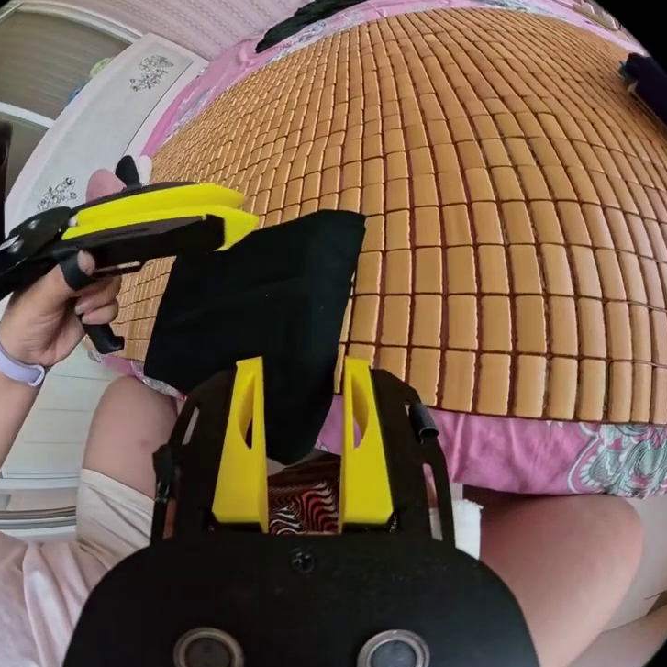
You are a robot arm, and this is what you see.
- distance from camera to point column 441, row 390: 18.7 cm.
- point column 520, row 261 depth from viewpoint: 17.8 cm.
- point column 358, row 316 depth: 23.4 cm.
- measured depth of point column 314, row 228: 24.7 cm.
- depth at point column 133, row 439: 38.8 cm.
